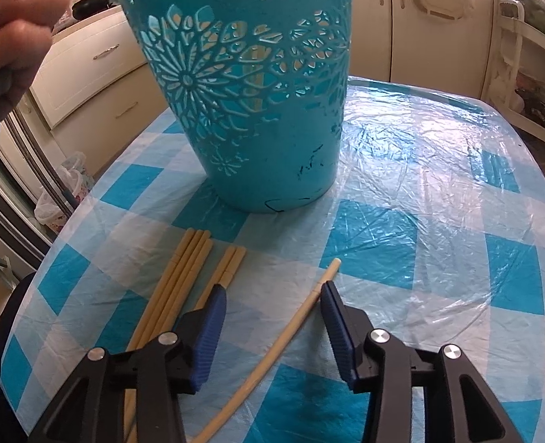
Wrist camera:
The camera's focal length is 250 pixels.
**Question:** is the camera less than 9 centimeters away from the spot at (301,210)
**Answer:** No

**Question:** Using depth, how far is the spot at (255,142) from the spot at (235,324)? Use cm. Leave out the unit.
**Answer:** 9.2

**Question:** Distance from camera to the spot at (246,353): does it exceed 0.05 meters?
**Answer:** Yes

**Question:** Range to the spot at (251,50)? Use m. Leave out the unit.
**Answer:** 0.080

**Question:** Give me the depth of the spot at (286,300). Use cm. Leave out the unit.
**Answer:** 12.6

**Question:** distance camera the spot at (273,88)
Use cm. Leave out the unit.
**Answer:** 9.6

